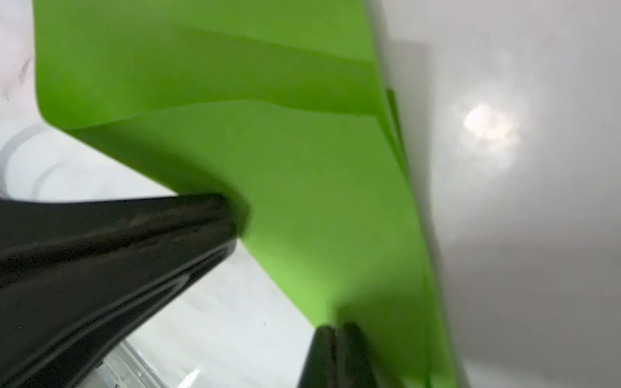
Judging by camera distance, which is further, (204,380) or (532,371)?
(204,380)

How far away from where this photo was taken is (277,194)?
0.089 m

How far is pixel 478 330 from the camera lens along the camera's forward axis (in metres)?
0.074

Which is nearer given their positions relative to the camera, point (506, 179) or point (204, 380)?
point (506, 179)

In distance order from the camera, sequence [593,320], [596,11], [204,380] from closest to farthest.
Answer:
[596,11], [593,320], [204,380]

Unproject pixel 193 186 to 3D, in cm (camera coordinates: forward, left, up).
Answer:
(10.8, 2.9, 0.3)

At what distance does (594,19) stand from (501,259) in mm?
35

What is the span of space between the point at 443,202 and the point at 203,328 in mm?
130

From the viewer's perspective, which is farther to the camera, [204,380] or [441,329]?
[204,380]

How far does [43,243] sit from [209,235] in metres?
0.030

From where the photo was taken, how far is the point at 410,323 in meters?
0.082

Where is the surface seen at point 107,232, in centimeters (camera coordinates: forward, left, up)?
(8.5, 3.8, -0.6)

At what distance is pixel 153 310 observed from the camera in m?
0.104

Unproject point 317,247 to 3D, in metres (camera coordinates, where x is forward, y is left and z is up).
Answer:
(0.090, -0.002, -0.009)

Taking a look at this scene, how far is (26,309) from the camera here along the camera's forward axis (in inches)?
2.97

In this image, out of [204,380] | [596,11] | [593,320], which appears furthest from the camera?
[204,380]

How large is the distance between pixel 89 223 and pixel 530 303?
0.077 m

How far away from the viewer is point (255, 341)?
14.3 centimetres

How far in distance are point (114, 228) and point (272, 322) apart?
0.057 meters

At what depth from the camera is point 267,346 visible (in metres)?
0.139

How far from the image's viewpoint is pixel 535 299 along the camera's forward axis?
63mm

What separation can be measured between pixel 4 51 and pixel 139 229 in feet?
0.523

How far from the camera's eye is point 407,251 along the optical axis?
73mm
